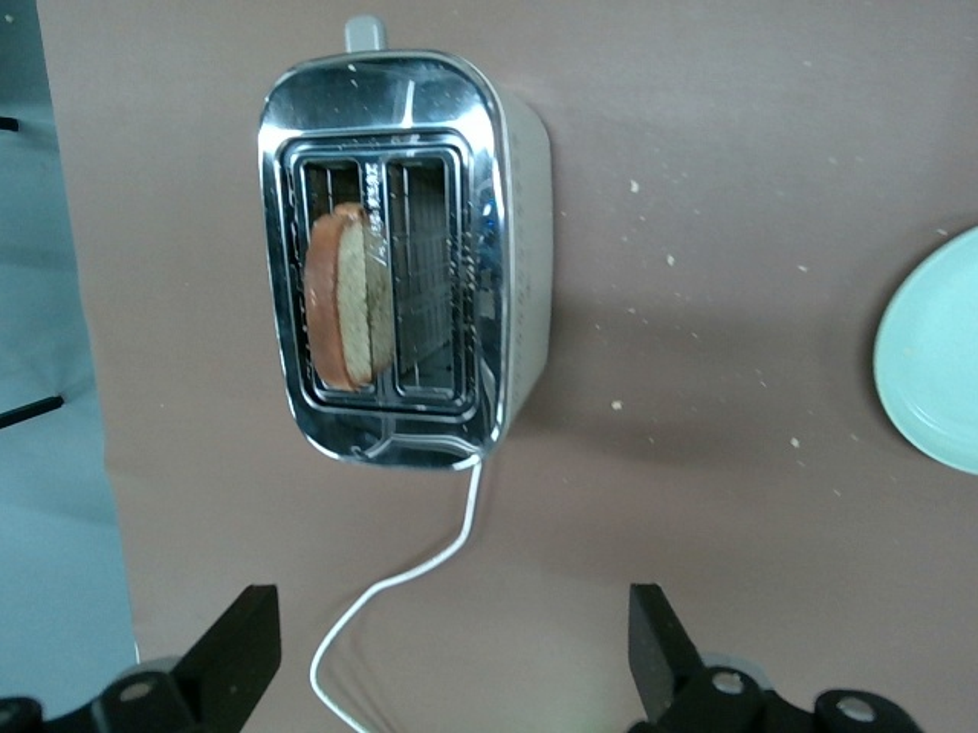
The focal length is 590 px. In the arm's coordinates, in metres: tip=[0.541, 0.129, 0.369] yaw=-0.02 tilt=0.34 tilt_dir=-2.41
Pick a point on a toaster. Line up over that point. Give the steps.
Toaster: at (405, 136)
Going straight down, the gripper lands at: (591, 312)
Gap right in the image ≈ -0.087 m
Gap up in the image ≈ 0.133 m
Image right, in the arm's axes = (cos(yaw), sin(yaw)) = (cos(-0.02), sin(-0.02)) = (1.000, -0.020)
Image up, in the arm's axes = (-sin(yaw), cos(yaw)) = (0.020, 1.000)
Move = gap right × image right + gap up × image up = -0.087 × (1.000, -0.020) + 0.133 × (0.020, 1.000) = (-0.084, 0.135) m
Target = tip + move = (0.541, 0.129) + (-0.084, 0.135) = (0.457, 0.264) m
Distance to move = √((-0.084)² + 0.135²) = 0.159 m
Lined up before the move (within 0.02 m)? 0.159 ≥ 0.02, so no
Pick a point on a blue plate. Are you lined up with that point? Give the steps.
Blue plate: at (925, 359)
Going straight down, the gripper lands at: (591, 312)
Gap right in the image ≈ 0.256 m
Gap up in the image ≈ -0.024 m
Image right, in the arm's axes = (cos(yaw), sin(yaw)) = (cos(-0.02), sin(-0.02)) = (1.000, -0.020)
Image up, in the arm's axes = (-sin(yaw), cos(yaw)) = (0.020, 1.000)
Move = gap right × image right + gap up × image up = 0.256 × (1.000, -0.020) + (-0.024) × (0.020, 1.000) = (0.256, -0.029) m
Target = tip + move = (0.541, 0.129) + (0.256, -0.029) = (0.797, 0.100) m
Distance to move = √(0.256² + (-0.029)²) = 0.258 m
Lined up (within 0.02 m)? 0.258 ≥ 0.02, so no
